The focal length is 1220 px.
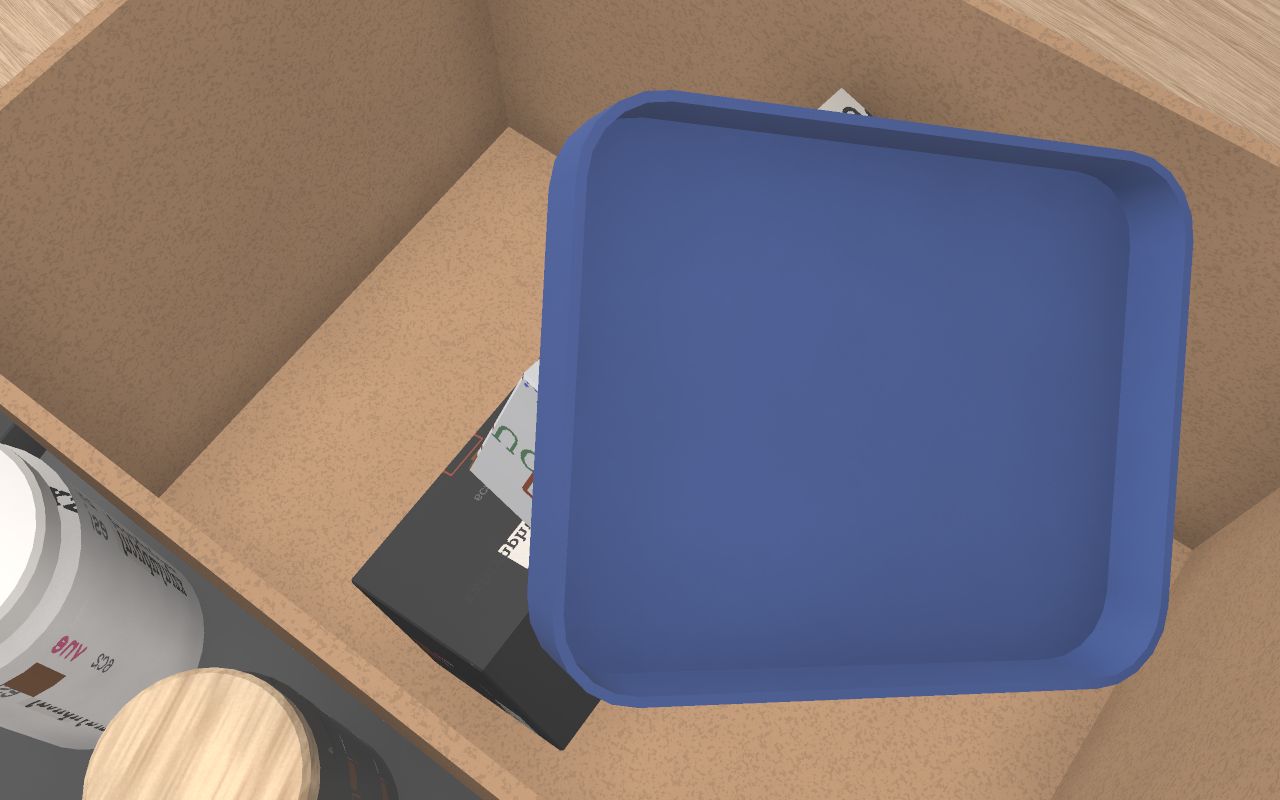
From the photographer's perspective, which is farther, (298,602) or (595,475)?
(298,602)

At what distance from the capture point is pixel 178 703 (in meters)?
0.360

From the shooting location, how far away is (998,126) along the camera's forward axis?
38.9cm

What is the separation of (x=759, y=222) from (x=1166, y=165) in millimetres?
137

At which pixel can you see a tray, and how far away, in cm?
(852, 407), 31.8 cm

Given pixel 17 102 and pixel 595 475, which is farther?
pixel 17 102

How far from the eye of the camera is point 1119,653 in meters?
0.332

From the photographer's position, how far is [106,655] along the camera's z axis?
419 mm

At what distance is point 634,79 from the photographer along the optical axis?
50.0cm

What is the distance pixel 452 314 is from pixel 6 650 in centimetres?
24.6

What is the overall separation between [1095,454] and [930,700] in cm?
18.0

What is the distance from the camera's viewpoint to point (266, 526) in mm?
520

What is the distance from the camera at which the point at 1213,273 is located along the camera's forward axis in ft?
1.248

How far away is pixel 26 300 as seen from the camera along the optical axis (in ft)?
1.287

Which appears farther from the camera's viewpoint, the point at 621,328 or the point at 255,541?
the point at 255,541

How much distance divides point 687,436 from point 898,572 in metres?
0.071

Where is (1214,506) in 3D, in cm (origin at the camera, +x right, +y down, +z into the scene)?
(22.5, 4.2, 47.9)

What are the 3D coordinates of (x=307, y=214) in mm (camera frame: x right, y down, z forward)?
(-136, -76, 499)
